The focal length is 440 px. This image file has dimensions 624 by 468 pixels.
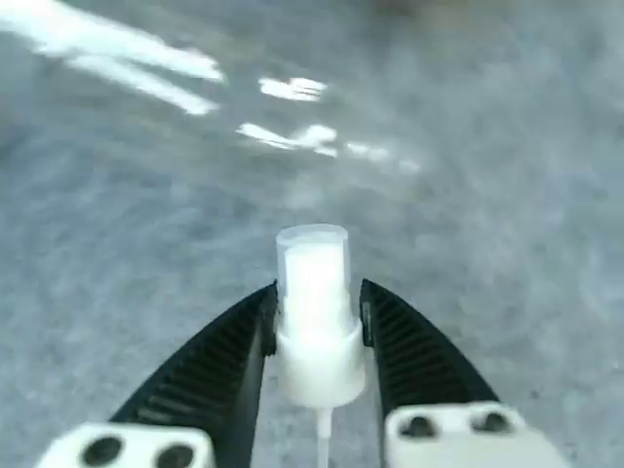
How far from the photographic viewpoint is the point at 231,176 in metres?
0.133

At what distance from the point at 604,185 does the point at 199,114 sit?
121 millimetres

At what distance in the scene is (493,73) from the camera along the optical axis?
0.119 m

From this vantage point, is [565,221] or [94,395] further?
[94,395]

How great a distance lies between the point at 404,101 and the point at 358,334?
0.213 ft

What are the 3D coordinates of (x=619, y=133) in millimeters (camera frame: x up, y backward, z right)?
(29, -124, 87)

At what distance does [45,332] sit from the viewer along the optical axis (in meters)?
0.160

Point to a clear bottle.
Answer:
(292, 91)

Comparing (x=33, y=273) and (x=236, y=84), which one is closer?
(x=236, y=84)

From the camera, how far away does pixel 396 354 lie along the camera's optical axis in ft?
0.322

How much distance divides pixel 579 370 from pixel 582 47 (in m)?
0.113

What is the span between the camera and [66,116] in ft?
0.414

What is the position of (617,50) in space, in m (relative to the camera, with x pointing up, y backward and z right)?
(0.048, -0.115, 0.080)

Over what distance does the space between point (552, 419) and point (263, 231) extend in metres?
0.136

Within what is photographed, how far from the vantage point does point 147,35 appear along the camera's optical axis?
117 millimetres

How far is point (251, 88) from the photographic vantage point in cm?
12.2

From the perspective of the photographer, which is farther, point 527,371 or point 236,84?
point 527,371

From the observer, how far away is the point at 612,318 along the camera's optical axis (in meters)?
0.151
